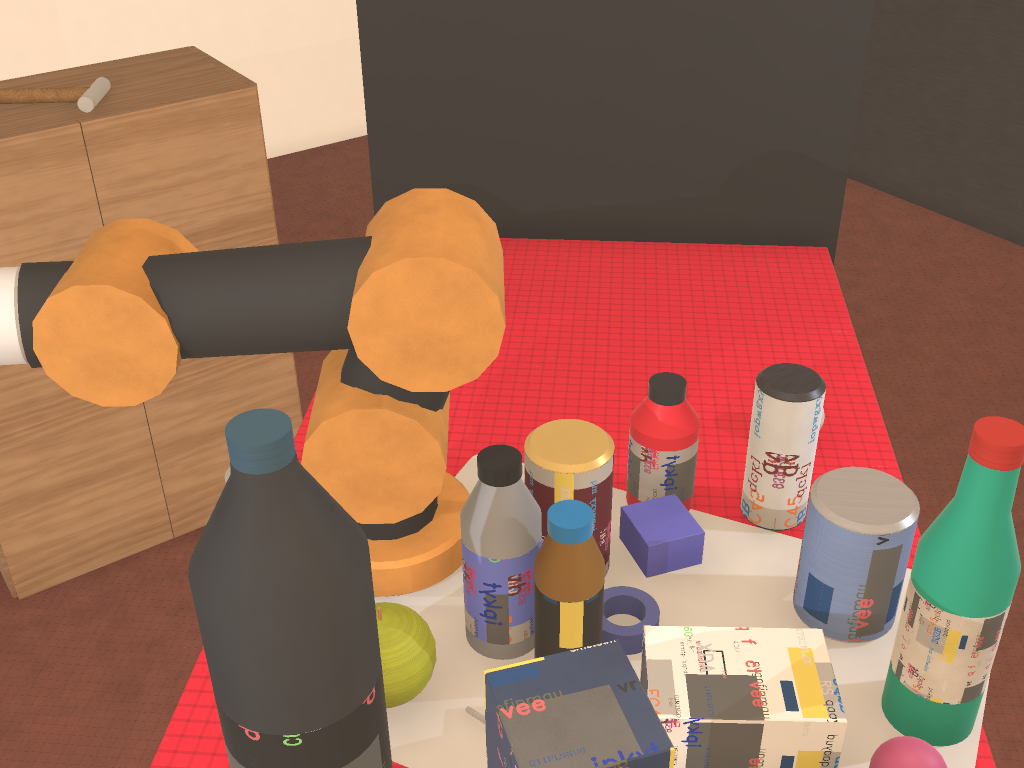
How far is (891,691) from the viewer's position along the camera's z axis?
0.749 m

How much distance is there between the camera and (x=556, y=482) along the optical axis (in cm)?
80.8

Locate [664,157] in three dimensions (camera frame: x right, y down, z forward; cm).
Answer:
(18.0, -26.7, 133.0)

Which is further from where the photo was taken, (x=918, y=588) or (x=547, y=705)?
(x=918, y=588)

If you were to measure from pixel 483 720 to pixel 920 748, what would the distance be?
277 mm

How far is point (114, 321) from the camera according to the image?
2.657ft

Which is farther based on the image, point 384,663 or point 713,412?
point 713,412

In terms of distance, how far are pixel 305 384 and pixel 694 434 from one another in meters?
2.078

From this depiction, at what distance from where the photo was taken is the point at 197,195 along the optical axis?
6.759 ft

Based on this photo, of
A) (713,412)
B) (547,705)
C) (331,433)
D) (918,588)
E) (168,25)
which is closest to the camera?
(547,705)

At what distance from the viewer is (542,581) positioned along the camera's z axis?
0.744 meters

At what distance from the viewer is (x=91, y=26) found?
3629 mm

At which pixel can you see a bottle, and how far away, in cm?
(568, 582), 73.4 cm

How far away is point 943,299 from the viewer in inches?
126.24

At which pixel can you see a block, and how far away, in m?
[661, 535], 0.873 m

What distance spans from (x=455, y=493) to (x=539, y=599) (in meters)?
0.182

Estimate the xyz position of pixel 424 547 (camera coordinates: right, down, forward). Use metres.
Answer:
(-0.067, 0.125, 0.861)

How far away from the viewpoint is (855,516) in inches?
30.25

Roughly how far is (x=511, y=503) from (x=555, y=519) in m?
0.036
